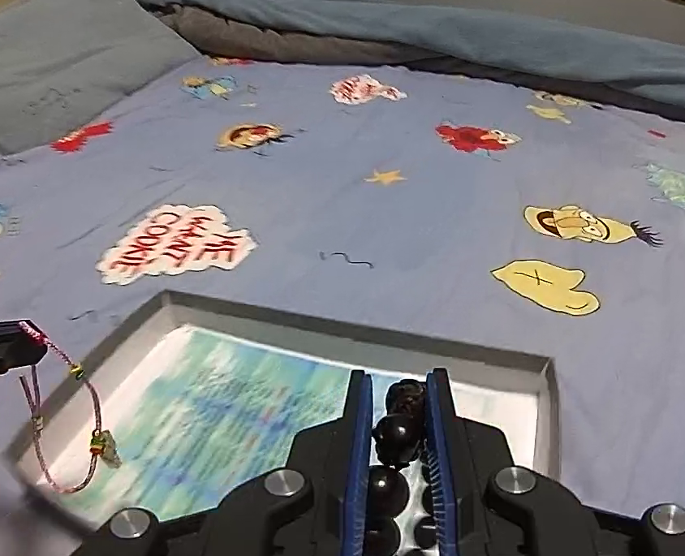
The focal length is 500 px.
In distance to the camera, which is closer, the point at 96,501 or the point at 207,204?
the point at 96,501

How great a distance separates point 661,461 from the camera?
0.818 ft

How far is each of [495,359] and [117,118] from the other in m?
0.778

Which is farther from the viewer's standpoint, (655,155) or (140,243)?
(655,155)

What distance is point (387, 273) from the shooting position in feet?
1.442

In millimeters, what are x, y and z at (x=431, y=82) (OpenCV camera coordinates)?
(183, -416, 992)

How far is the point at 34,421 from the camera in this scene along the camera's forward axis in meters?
0.262

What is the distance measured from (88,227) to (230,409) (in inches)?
12.93

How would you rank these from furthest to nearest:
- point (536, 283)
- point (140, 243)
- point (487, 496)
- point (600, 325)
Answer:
point (140, 243)
point (536, 283)
point (600, 325)
point (487, 496)

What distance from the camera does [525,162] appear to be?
651 mm

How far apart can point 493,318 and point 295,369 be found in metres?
0.158

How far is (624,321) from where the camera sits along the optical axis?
0.366 m

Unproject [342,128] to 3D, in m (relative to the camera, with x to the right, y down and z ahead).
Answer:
(-0.002, -0.232, 0.756)

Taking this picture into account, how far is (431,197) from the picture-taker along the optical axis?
564 millimetres

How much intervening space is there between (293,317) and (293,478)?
270 millimetres

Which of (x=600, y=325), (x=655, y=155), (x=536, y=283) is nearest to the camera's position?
(x=600, y=325)

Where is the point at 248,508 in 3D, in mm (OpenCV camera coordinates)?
(-15, 35, 69)

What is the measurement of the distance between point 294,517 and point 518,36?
1162 mm

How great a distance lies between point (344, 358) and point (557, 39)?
0.990 metres

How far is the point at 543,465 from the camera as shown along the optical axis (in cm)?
24.6

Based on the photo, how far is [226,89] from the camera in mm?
928

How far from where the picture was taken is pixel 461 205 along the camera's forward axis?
0.545 metres

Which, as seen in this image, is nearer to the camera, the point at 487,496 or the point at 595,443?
the point at 487,496
